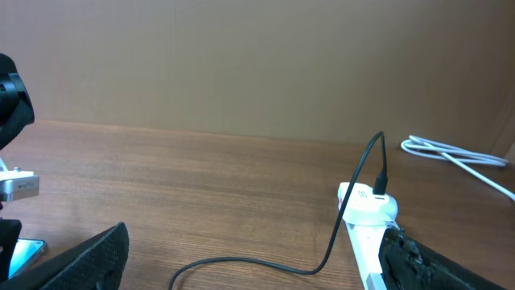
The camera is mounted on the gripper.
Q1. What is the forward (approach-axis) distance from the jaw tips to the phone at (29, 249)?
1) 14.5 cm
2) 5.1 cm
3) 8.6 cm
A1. 1

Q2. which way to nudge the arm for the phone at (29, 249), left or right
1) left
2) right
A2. 1

